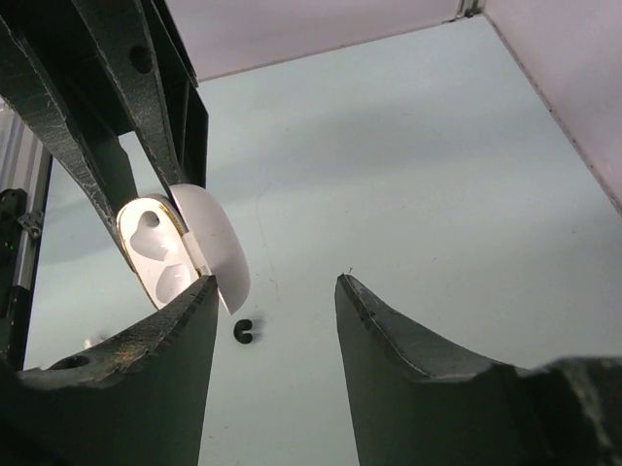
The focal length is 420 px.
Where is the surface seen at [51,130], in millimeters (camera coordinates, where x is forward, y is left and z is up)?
(148, 97, 38)

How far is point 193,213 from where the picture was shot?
15.2 cm

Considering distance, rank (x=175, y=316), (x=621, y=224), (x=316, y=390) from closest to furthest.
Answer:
(x=175, y=316), (x=316, y=390), (x=621, y=224)

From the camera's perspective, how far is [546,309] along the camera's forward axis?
0.446 metres

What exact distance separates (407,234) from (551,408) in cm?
47.2

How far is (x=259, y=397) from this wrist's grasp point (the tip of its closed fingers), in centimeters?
31.8

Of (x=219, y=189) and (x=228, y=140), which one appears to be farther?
(x=228, y=140)

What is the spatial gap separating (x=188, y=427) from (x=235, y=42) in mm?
698

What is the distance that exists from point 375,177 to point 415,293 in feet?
0.533

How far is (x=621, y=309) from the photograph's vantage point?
44.0cm

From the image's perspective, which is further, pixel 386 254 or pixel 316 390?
pixel 386 254

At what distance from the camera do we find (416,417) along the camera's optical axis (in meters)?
0.065

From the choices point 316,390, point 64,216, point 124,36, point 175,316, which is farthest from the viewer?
point 64,216

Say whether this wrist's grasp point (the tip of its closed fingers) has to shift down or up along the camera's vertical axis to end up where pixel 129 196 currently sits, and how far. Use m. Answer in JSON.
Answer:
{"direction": "up", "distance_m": 0.034}

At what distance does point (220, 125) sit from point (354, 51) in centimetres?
24.4

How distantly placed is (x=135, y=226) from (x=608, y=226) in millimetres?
516

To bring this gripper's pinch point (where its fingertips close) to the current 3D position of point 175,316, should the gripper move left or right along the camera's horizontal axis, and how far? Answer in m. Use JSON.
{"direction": "left", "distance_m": 0.020}

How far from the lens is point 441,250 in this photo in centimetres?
48.8

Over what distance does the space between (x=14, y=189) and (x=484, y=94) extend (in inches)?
26.97

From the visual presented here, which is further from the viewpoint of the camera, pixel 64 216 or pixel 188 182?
pixel 64 216

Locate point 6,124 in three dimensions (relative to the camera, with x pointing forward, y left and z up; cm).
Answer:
(66.9, 52.0, 18.5)

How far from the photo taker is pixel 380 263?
48.6 centimetres

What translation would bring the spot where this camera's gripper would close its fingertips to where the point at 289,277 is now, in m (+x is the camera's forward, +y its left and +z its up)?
(0.339, 0.014, -0.034)

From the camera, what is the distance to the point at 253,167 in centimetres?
57.2

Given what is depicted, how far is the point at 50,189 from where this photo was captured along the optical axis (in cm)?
58.9

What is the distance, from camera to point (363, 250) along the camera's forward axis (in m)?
0.496

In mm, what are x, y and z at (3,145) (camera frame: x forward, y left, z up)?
(646, 506, 145)
